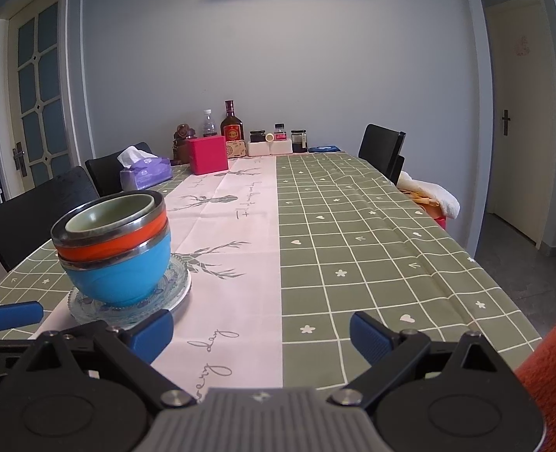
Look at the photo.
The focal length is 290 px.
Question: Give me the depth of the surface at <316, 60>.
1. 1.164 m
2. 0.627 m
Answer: 1

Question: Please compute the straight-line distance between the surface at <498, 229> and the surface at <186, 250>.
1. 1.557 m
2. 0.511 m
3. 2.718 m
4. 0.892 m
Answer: 3

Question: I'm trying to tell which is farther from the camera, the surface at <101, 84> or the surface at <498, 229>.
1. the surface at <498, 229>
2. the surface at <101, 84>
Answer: 1

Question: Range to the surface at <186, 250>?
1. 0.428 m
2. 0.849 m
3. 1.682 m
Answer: 1

